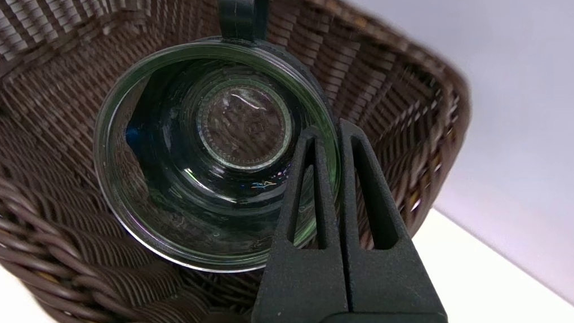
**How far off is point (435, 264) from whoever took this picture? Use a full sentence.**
The picture puts point (435, 264) at a depth of 244 millimeters.

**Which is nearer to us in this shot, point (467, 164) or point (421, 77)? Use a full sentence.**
The nearer to the camera, of point (467, 164) and point (421, 77), is point (421, 77).

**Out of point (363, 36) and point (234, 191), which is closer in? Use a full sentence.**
Between point (234, 191) and point (363, 36), the nearer to the camera turns out to be point (234, 191).

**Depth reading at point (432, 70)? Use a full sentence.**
From where the picture was taken, point (432, 70) is about 189 millimeters away.

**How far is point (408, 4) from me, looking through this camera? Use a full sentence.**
The camera's distance to point (408, 4) comes out to 194 millimeters.

